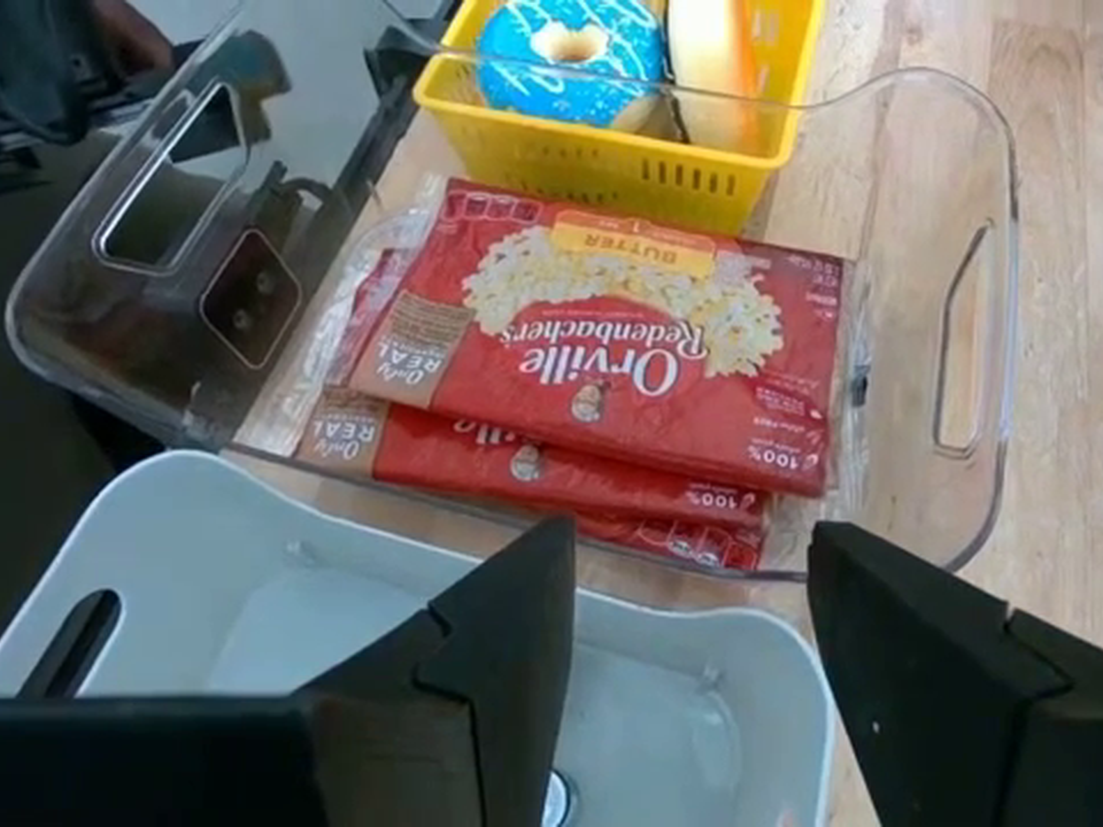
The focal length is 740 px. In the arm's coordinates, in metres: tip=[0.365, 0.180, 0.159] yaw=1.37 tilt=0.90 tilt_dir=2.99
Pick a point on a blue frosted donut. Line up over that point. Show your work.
Blue frosted donut: at (564, 53)
Spot straight below the gripper: (676, 716)
Gap right in the picture ≈ -0.038 m
Gap up in the picture ≈ 0.241 m
Picture right, in the arm's axes = (cos(yaw), sin(yaw)) = (cos(1.37), sin(1.37)) = (0.199, 0.980)
Picture up, in the arm's axes = (-sin(yaw), cos(yaw)) = (-0.980, 0.199)
Move = gap right × picture right + gap up × picture up = -0.038 × (0.199, 0.980) + 0.241 × (-0.980, 0.199) = (-0.244, 0.011) m
New position = tip + move = (0.365, 0.180) + (-0.244, 0.011) = (0.121, 0.191) m
Distance to move = √((-0.244)² + 0.011²) = 0.244 m
Lined up to begin with (within 0.02 m)? 0.244 ≥ 0.02, so no
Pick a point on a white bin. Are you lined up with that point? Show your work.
White bin: at (315, 616)
Spot straight below the gripper: (676, 716)
Gap right in the picture ≈ -0.123 m
Gap up in the picture ≈ 0.031 m
Picture right, in the arm's axes = (cos(yaw), sin(yaw)) = (cos(1.37), sin(1.37)) = (0.199, 0.980)
Picture up, in the arm's axes = (-sin(yaw), cos(yaw)) = (-0.980, 0.199)
Move = gap right × picture right + gap up × picture up = -0.123 × (0.199, 0.980) + 0.031 × (-0.980, 0.199) = (-0.055, -0.114) m
New position = tip + move = (0.365, 0.180) + (-0.055, -0.114) = (0.310, 0.066) m
Distance to move = √((-0.055)² + (-0.114)²) = 0.127 m
Lined up (within 0.02 m)? 0.127 ≥ 0.02, so no
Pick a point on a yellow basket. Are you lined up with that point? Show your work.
Yellow basket: at (591, 159)
Spot straight below the gripper: (676, 716)
Gap right in the picture ≈ -0.028 m
Gap up in the picture ≈ 0.202 m
Picture right, in the arm's axes = (cos(yaw), sin(yaw)) = (cos(1.37), sin(1.37)) = (0.199, 0.980)
Picture up, in the arm's axes = (-sin(yaw), cos(yaw)) = (-0.980, 0.199)
Move = gap right × picture right + gap up × picture up = -0.028 × (0.199, 0.980) + 0.202 × (-0.980, 0.199) = (-0.204, 0.013) m
New position = tip + move = (0.365, 0.180) + (-0.204, 0.013) = (0.161, 0.193) m
Distance to move = √((-0.204)² + 0.013²) = 0.204 m
Lined up (within 0.02 m)? 0.204 ≥ 0.02, so no
